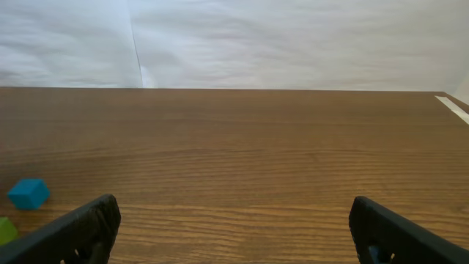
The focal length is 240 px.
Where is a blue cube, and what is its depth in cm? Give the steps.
Position in the image: (28, 194)
Edge pixels: (18, 182), (40, 204)
Apparent span = √((40 - 18)² + (204 - 182)²) = 31 px
Physical span ≈ 4.0 cm
Depth = focal length · physical span / apparent span = 240 · 4.0 / 31 = 31.0 cm
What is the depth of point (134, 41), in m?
0.571
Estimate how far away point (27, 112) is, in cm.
51.9
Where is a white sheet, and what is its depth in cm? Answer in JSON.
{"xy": [67, 47], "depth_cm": 58.0}
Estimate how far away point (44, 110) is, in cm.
52.7
